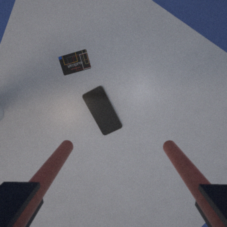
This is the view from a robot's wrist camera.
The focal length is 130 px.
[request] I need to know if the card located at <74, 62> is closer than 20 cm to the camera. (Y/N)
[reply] N
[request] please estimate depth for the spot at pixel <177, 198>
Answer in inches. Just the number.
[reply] 18.3
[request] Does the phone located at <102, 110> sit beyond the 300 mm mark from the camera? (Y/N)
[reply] Y
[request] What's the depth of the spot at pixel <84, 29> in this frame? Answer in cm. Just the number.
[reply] 35.6
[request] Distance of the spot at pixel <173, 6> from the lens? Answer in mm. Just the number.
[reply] 865
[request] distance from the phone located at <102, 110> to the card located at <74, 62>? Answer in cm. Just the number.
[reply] 16.2
